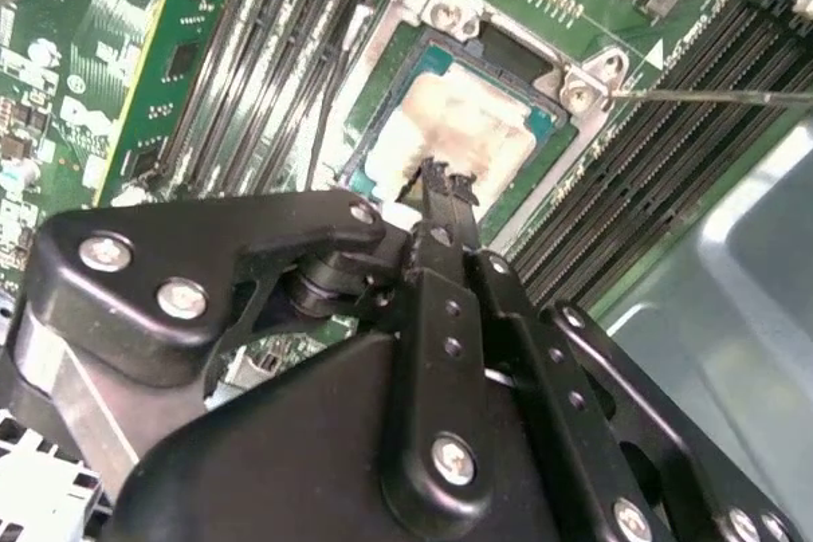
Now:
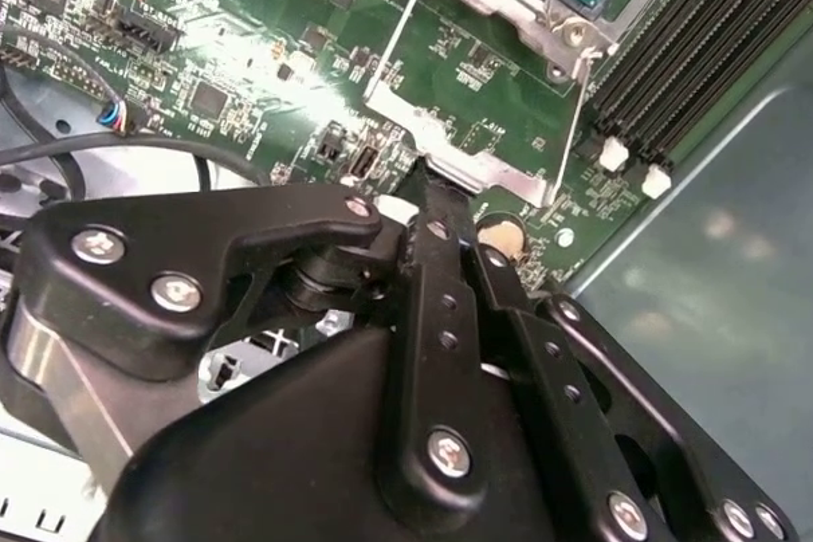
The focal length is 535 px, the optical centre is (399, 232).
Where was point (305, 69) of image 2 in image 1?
hidden
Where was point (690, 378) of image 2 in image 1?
hidden
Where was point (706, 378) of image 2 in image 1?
hidden
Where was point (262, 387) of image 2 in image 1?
on the gripper
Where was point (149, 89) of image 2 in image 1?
hidden
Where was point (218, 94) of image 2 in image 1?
hidden
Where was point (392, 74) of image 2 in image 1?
hidden
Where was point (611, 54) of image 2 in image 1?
hidden
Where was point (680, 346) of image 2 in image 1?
hidden
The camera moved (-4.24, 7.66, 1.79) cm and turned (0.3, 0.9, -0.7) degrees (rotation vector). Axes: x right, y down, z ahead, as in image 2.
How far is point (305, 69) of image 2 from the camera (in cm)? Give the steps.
Same point in image 1: hidden, so can't triangulate
Depth by eye: about 18.5 cm
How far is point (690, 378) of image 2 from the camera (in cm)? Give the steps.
Same point in image 1: hidden, so can't triangulate
Depth by eye: about 24.7 cm
